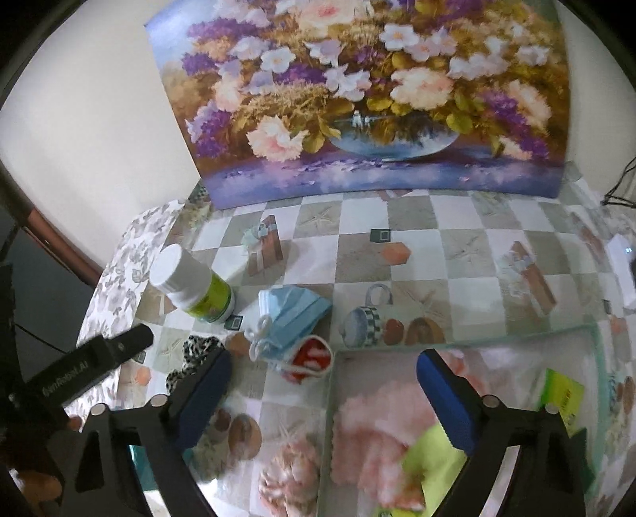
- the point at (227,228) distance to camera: 364 mm
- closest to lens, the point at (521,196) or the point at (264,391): the point at (264,391)
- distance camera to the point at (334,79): 216 mm
